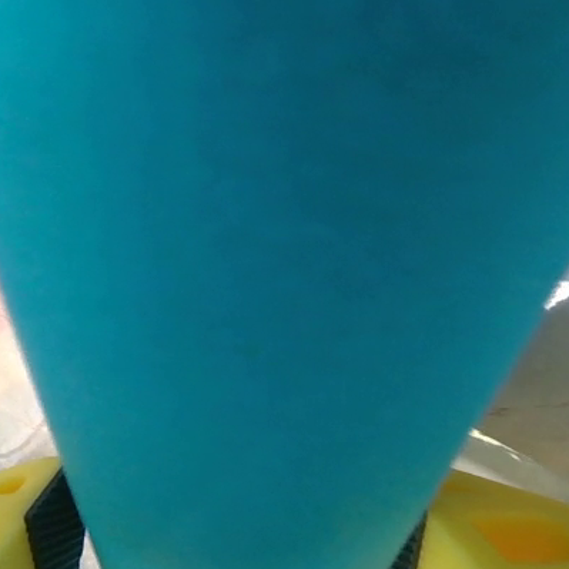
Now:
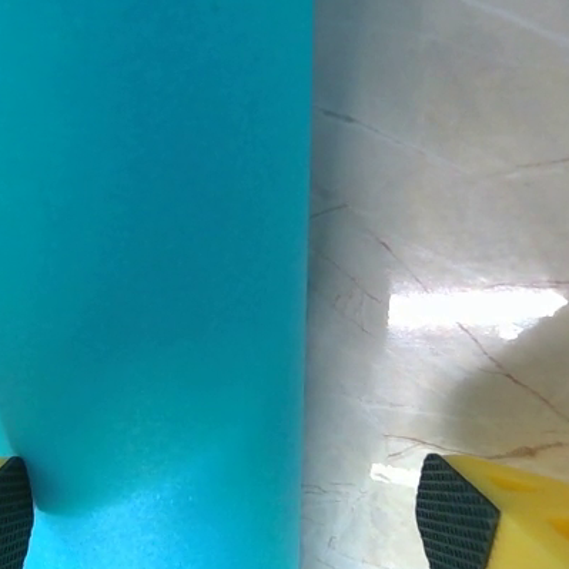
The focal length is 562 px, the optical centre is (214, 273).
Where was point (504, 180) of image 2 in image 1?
out of view
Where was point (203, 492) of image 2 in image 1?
out of view
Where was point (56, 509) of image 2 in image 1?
out of view
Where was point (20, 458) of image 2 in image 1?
on the gripper
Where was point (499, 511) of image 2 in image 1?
on the gripper
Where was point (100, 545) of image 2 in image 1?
out of view
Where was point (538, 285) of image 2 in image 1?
out of view
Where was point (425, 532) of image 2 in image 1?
on the gripper
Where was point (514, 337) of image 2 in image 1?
out of view
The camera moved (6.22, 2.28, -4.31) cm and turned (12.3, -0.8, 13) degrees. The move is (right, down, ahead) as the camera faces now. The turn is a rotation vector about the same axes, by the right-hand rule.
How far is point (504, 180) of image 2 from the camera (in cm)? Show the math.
Same point in image 1: out of view, so can't triangulate
Depth: about 7.2 cm
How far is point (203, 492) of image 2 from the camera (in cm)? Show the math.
Same point in image 1: out of view, so can't triangulate
Depth: about 9.2 cm
